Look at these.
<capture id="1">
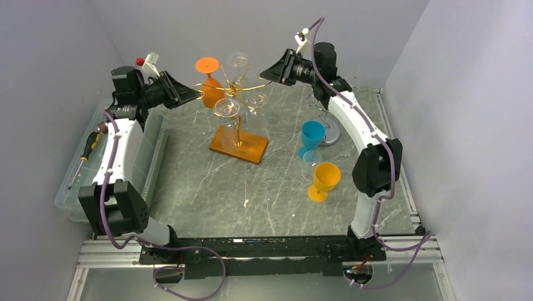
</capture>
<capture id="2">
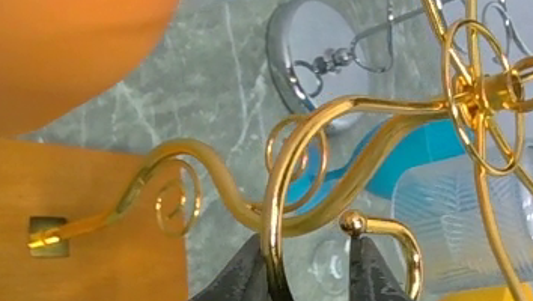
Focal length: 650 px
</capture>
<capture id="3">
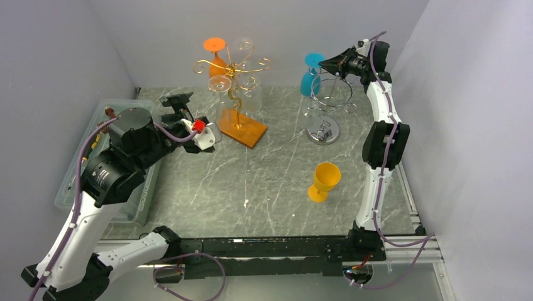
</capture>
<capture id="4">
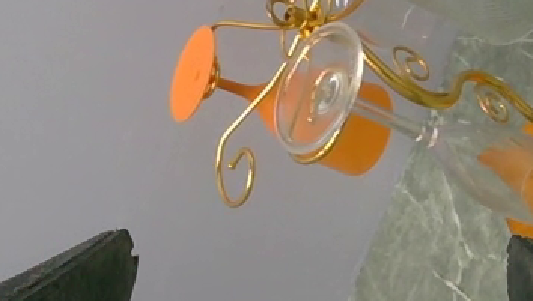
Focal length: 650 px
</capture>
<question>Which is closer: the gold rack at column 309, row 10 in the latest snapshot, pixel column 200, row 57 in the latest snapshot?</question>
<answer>The gold rack at column 309, row 10 in the latest snapshot</answer>
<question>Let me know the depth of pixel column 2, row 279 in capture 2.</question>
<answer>0.396 m</answer>
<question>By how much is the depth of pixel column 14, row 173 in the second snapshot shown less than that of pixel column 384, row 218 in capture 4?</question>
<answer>0.380 m</answer>
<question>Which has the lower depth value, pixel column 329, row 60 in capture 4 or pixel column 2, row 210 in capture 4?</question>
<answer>Pixel column 329, row 60 in capture 4</answer>
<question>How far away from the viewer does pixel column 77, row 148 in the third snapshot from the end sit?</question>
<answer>0.450 m</answer>
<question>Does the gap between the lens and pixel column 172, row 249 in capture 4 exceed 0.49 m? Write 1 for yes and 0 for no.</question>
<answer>1</answer>
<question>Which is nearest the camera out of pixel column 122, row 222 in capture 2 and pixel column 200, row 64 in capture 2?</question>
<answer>Pixel column 122, row 222 in capture 2</answer>
